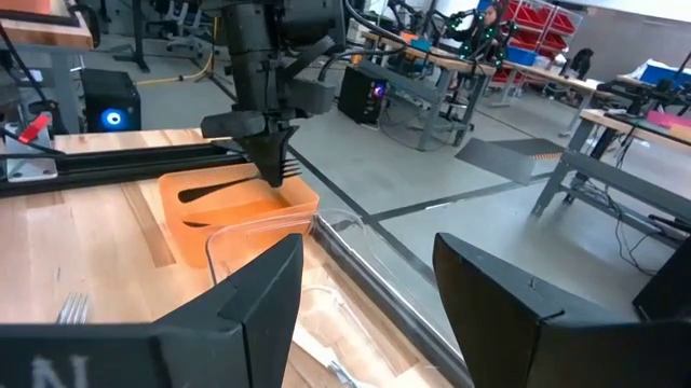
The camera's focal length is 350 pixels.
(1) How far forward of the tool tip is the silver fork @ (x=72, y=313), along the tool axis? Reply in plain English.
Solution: Counting only the direction the gripper points, the silver fork @ (x=72, y=313) is ahead of the jaw tips by 7.0 inches.
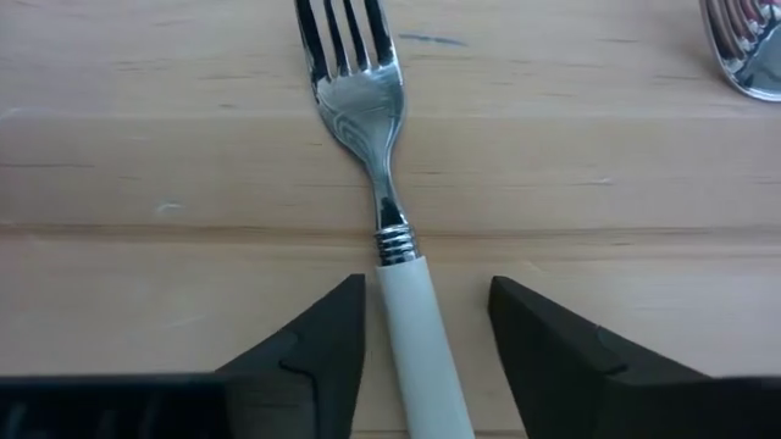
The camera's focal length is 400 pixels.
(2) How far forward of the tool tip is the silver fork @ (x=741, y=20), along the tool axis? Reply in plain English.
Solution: Counting only the direction the gripper points, the silver fork @ (x=741, y=20) is ahead of the jaw tips by 0.6 inches.
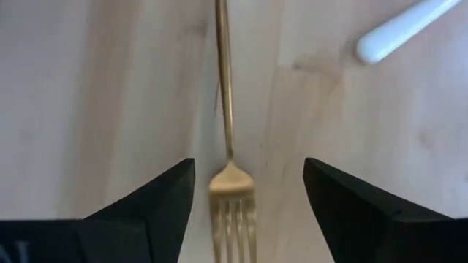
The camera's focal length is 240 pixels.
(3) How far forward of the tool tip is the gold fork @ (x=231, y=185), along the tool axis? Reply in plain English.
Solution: Counting only the direction the gripper points, the gold fork @ (x=231, y=185) is ahead of the jaw tips by 0.7 inches.
